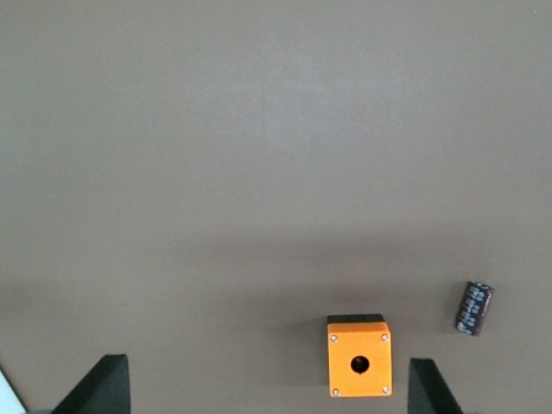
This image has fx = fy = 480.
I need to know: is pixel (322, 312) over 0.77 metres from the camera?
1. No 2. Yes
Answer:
1
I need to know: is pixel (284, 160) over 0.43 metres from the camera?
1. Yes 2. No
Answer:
1
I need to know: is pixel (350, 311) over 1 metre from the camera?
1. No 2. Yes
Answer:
1
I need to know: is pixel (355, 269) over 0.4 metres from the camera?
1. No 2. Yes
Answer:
2
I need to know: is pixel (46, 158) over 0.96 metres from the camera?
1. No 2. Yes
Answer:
1
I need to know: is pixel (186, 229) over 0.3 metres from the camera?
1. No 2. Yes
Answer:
2
